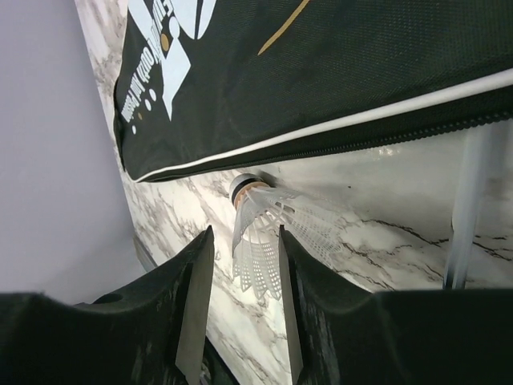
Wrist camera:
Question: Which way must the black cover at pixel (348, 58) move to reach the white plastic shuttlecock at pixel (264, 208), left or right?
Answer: left

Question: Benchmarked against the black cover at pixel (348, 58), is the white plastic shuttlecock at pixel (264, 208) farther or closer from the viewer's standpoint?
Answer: farther

